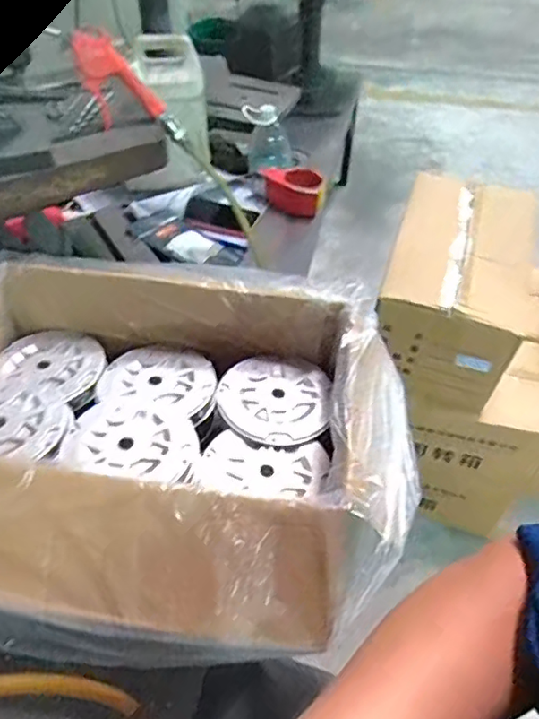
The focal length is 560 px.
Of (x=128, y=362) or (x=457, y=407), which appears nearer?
(x=128, y=362)

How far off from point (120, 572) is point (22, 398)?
25.6cm

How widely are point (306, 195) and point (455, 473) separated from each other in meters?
0.666

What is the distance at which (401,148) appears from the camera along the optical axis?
2.339 metres

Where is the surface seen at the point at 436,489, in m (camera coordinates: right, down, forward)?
(0.380, 0.297, 1.270)

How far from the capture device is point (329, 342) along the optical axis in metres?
0.665

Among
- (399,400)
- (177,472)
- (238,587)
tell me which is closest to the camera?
(238,587)

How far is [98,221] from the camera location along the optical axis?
37.22 inches

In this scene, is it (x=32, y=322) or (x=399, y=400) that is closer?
(x=399, y=400)

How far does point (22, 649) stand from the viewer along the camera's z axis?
19.52 inches

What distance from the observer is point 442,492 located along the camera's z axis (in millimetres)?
1268

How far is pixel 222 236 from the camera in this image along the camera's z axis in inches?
40.92

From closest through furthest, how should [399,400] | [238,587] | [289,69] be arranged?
[238,587]
[399,400]
[289,69]

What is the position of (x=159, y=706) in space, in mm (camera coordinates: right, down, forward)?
(-109, 343, 552)

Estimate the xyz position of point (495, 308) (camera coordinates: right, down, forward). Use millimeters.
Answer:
(459, -103, 1132)

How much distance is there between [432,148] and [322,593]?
7.871 ft

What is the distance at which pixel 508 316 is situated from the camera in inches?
44.79

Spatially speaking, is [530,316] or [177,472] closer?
[177,472]

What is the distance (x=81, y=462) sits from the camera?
0.570 m

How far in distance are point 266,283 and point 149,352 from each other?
17.4cm

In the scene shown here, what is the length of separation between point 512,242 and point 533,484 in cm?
55.4

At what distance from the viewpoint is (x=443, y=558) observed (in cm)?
132.0

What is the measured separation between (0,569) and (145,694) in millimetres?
203
